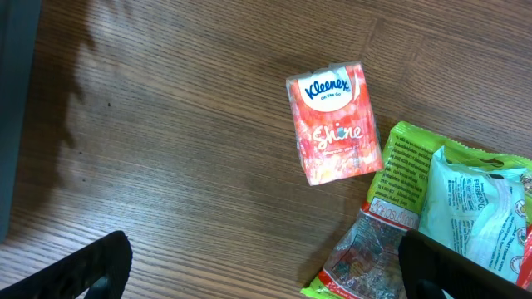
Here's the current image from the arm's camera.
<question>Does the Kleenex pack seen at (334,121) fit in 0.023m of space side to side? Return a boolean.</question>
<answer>False</answer>
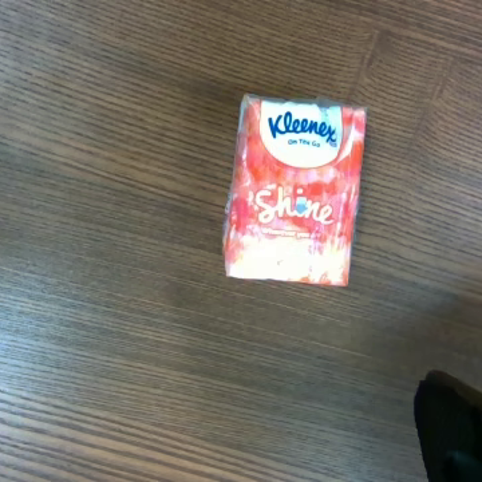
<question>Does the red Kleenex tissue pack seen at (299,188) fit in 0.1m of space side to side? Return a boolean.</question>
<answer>True</answer>
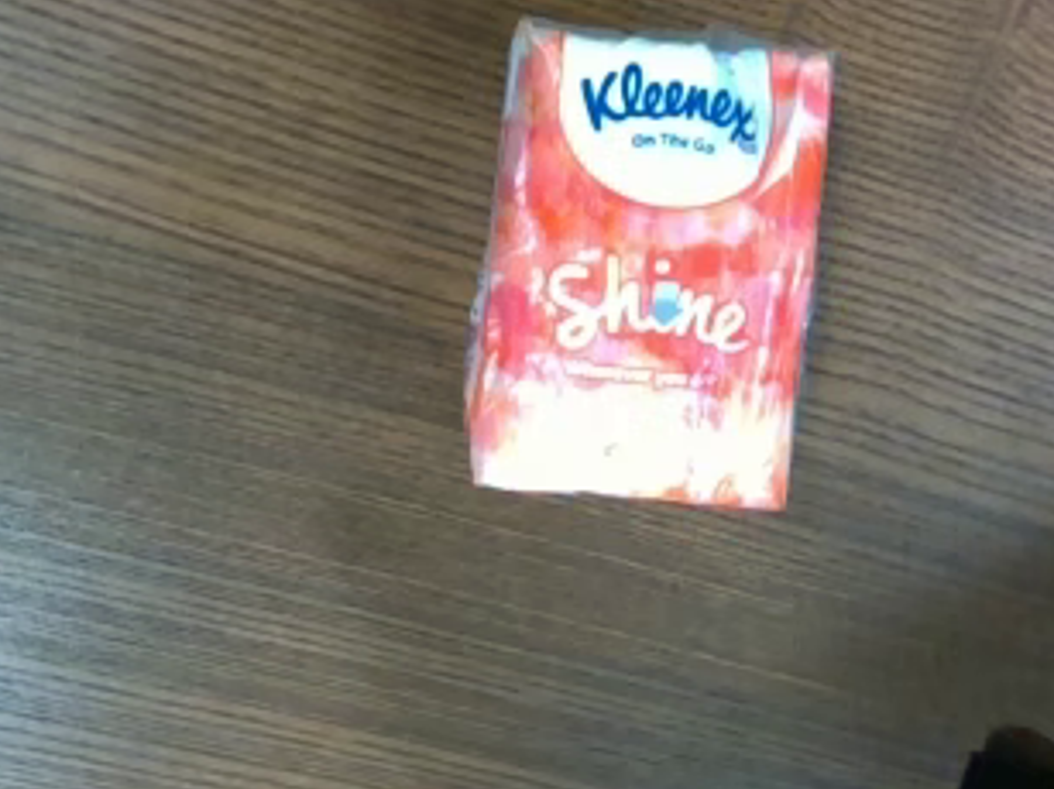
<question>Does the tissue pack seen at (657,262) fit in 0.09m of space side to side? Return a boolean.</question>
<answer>True</answer>
